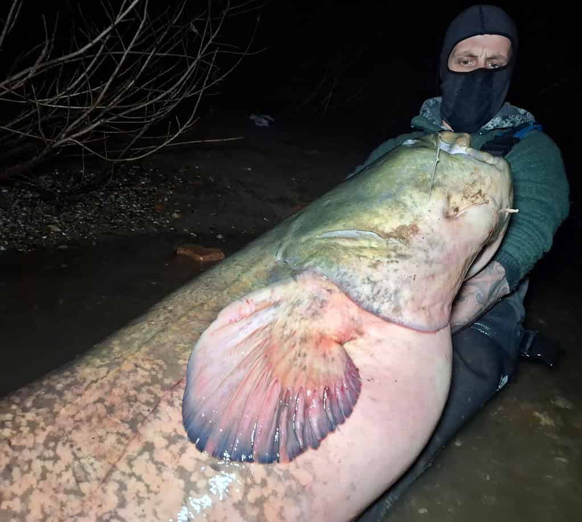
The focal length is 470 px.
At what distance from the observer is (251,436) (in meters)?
1.38

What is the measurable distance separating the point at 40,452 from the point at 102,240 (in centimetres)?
223

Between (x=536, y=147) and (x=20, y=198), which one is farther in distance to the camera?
(x=20, y=198)

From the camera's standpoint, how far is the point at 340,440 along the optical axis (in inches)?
57.7

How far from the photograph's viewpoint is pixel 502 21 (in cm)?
257

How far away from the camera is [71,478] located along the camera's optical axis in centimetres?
137

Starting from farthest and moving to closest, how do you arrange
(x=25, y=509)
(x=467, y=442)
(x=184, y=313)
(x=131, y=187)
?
(x=131, y=187) > (x=467, y=442) > (x=184, y=313) > (x=25, y=509)

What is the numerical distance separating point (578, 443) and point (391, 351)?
4.95 ft

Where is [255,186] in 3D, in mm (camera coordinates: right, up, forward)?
(-365, 781, 4930)

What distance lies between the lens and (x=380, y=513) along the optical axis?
6.13 ft

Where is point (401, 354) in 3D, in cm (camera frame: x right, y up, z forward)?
(37, -31, 156)

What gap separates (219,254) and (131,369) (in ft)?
6.57

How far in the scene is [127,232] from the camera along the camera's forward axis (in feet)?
11.8

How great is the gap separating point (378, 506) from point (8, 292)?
7.50 ft

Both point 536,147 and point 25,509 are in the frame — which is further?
point 536,147

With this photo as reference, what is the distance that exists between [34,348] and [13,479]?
116 cm

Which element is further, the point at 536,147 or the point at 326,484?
the point at 536,147

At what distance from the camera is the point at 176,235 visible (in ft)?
12.2

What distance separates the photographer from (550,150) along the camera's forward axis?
2510mm

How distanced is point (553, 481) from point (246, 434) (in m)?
1.62

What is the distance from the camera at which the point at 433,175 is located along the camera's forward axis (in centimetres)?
161

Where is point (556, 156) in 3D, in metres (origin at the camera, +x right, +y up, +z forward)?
(1.41, 0.55, 2.51)

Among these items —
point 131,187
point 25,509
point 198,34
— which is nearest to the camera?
point 25,509
